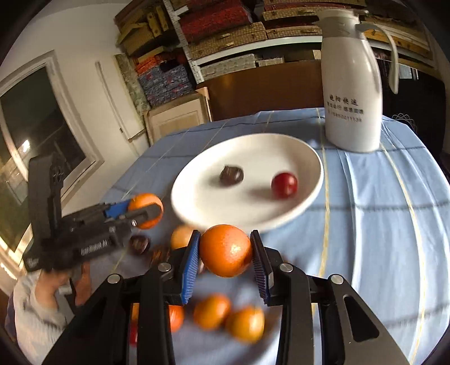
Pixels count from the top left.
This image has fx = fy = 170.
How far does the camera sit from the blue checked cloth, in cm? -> 17.3 cm
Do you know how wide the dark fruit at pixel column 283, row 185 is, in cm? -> 3.8 cm
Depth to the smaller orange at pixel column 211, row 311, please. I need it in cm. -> 13.8 cm
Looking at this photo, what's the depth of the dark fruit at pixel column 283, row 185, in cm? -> 22.7 cm
